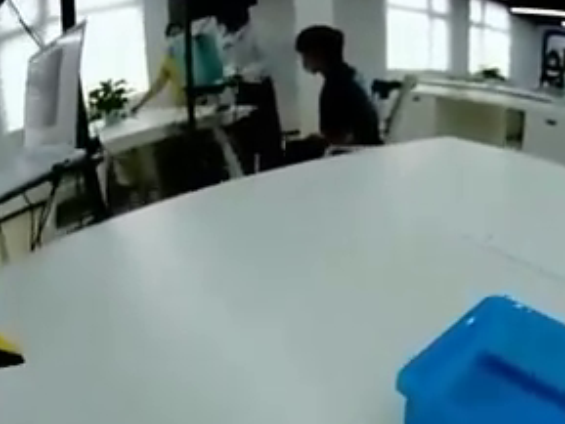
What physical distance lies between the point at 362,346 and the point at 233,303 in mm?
136

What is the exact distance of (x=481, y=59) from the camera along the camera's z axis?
5281 millimetres

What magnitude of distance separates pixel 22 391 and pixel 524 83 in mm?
6434

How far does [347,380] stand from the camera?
27.5 centimetres

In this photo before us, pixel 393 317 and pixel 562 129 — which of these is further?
pixel 562 129

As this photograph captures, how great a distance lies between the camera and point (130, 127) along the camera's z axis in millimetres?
2179

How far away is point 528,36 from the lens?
4923 millimetres

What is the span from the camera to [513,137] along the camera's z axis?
364.1cm

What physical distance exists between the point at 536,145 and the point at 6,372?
2.828 meters

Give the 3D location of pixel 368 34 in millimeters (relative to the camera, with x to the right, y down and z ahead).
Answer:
(791, -1854, 3903)

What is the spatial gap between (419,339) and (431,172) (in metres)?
0.515

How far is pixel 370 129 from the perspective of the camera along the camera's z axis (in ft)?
6.370

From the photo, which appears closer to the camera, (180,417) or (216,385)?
(180,417)

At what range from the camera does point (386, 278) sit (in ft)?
1.328

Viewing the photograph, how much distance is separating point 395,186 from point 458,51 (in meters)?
5.695

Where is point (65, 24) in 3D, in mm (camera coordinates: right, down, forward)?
(-464, -412, 722)

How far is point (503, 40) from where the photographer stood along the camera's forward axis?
5184 mm

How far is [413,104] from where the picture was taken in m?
3.023

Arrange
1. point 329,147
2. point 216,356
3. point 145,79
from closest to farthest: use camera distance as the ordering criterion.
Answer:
point 216,356, point 329,147, point 145,79

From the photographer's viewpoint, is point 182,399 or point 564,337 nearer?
point 564,337

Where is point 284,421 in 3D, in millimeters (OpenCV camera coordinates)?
(-2, 136, 246)

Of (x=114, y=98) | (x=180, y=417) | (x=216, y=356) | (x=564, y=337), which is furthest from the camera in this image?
(x=114, y=98)

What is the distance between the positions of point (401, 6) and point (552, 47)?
223.0 centimetres
